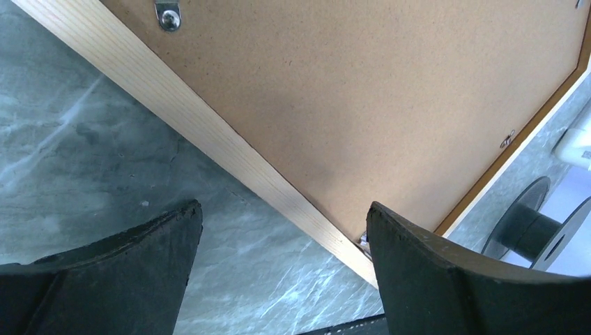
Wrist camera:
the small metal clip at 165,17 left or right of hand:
Left.
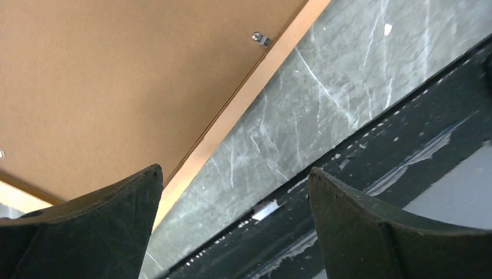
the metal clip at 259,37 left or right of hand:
Right.
